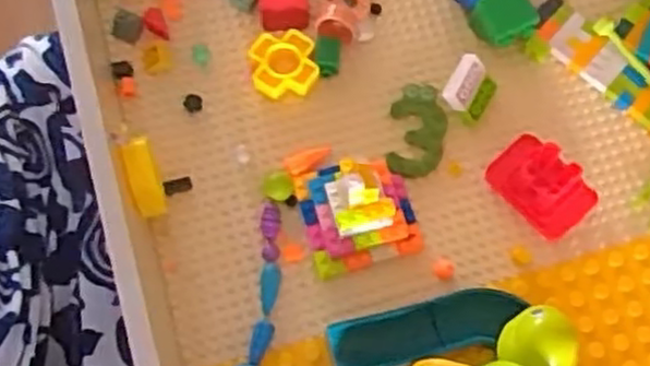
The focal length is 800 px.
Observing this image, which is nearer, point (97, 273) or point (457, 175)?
point (457, 175)

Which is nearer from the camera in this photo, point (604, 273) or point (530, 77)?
point (604, 273)

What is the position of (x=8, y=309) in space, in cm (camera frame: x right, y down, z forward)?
(-19.3, 7.8, 50.6)

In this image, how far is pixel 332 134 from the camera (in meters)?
0.508

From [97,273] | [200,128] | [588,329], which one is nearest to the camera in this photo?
[588,329]

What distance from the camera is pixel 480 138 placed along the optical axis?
0.510 m

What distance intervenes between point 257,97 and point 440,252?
0.499ft

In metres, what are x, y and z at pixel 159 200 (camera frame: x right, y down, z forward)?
(-0.095, 0.010, 0.474)

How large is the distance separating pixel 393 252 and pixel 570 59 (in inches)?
7.11

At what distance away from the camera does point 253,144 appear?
0.507 metres

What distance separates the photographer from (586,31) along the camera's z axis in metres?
0.517

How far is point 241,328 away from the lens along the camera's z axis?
1.549ft

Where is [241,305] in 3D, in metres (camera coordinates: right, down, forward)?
(-0.049, 0.072, 0.477)

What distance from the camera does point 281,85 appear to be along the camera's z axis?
20.12 inches

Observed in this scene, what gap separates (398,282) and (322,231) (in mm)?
56

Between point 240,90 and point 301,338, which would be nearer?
point 301,338

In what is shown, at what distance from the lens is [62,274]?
62.6cm

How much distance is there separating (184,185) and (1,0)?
1.014 m

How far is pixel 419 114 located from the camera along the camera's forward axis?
510 mm

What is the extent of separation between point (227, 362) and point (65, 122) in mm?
284

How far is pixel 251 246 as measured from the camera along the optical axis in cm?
48.7

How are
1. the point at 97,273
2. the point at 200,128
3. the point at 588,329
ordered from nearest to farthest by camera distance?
1. the point at 588,329
2. the point at 200,128
3. the point at 97,273

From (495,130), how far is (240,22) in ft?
0.590
